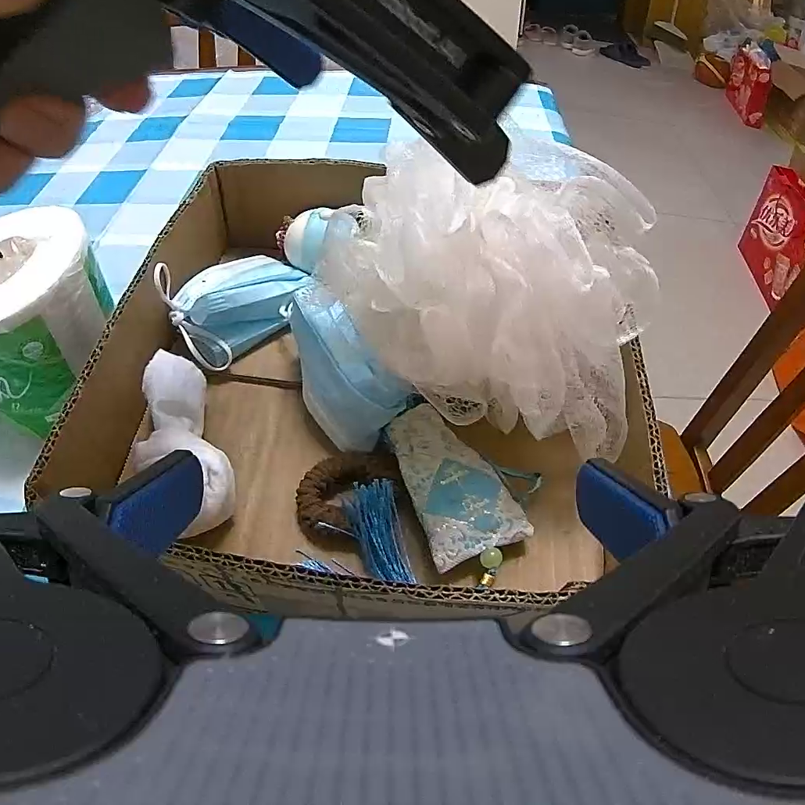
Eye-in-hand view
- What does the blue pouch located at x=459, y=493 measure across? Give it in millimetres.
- About 39 millimetres.
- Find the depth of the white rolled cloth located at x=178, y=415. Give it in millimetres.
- The white rolled cloth located at x=178, y=415 sits about 269 millimetres away.
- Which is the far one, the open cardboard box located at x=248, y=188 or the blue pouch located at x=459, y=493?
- That's the open cardboard box.
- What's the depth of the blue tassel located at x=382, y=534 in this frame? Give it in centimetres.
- The blue tassel located at x=382, y=534 sits about 23.9 centimetres away.
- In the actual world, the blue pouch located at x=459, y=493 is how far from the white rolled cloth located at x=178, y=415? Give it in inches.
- 5.5 inches
